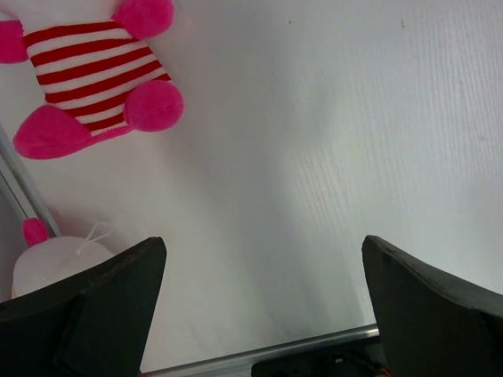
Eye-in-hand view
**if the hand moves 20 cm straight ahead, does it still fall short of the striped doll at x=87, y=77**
no

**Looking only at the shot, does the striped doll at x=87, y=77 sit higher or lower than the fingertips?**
higher

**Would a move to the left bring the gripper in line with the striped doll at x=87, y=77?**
yes

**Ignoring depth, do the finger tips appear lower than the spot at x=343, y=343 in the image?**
no

